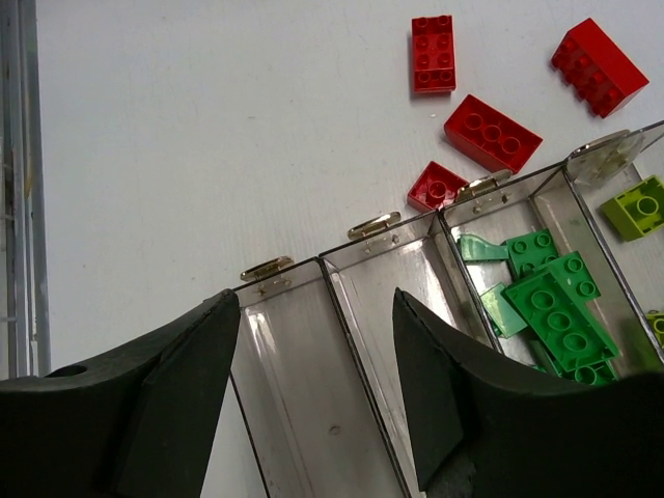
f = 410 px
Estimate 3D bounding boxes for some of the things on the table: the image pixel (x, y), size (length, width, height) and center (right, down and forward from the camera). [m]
red toy brick: [601, 75]; [0.064, 0.026, 0.031]; [0.193, -0.129, 0.298] m
red toy brick: [433, 53]; [0.064, 0.032, 0.022]; [0.081, -0.150, 0.324] m

